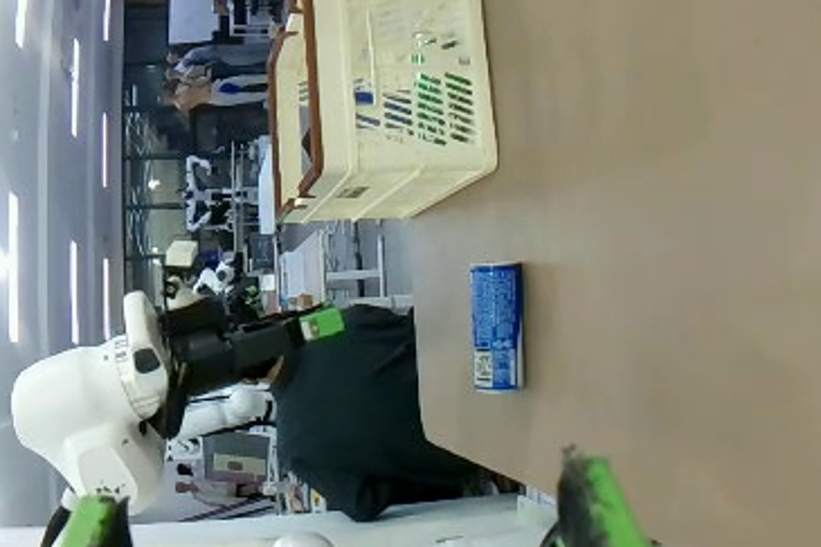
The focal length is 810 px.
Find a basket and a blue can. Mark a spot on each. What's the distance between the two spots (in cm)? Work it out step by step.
Basket: pixel (392, 86), depth ≈ 85.4 cm
Blue can: pixel (495, 327), depth ≈ 81.3 cm
Offset in the image plane ≈ 27.4 cm
Depth offset = 85.4 - 81.3 = 4.1 cm
Distance = √(offset in the image plane² + depth offset²) = √(27.4² + 4.1²) = 27.7 cm
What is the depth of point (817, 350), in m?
0.409
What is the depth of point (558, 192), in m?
0.740
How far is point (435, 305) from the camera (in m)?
1.152
